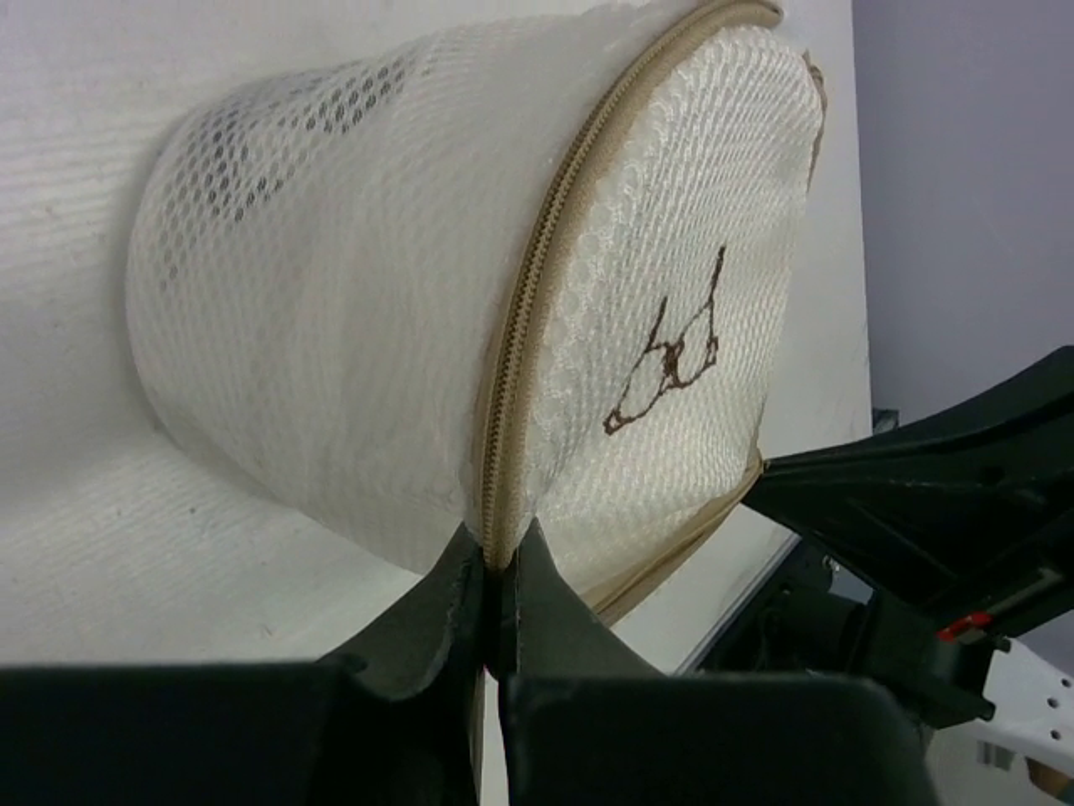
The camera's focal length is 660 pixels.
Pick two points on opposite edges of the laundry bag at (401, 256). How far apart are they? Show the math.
True span ≈ 18.8 cm
Edge pixels: (140, 209), (779, 325)
Apparent span = sqrt((779 - 140)^2 + (325 - 209)^2) = 649 px
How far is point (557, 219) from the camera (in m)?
0.108
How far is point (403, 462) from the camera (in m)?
0.136
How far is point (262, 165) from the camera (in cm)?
16.1
